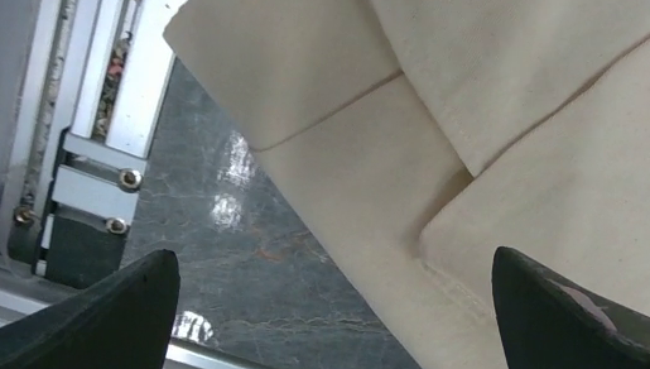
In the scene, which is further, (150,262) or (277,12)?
(277,12)

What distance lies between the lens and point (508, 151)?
183mm

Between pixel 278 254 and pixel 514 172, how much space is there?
13.5 cm

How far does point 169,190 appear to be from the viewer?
269 mm

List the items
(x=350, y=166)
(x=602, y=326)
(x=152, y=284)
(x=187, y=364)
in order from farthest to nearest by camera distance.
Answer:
1. (x=187, y=364)
2. (x=350, y=166)
3. (x=152, y=284)
4. (x=602, y=326)

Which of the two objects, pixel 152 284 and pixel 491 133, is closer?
pixel 152 284

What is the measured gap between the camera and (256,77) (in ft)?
0.573

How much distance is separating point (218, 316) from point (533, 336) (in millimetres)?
210

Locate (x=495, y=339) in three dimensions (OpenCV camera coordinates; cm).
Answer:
(6.6, 6.0, 20.9)

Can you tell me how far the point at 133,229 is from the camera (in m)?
0.278

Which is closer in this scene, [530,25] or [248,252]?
[530,25]

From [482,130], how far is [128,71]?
0.571ft

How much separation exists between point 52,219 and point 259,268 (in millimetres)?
116

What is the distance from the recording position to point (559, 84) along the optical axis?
0.173 m

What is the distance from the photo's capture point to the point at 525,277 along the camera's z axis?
119 millimetres

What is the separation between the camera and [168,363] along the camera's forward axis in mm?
305

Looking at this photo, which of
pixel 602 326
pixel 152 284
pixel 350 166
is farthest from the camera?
pixel 350 166

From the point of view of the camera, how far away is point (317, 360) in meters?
0.304

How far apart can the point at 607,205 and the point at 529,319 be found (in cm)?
10.2

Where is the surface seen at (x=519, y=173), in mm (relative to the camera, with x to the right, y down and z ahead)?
(67, -4, 187)

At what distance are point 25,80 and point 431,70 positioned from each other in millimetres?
211

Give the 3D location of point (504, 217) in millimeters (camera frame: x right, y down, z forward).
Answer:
(64, 12, 193)

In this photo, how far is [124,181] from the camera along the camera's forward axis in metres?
0.286
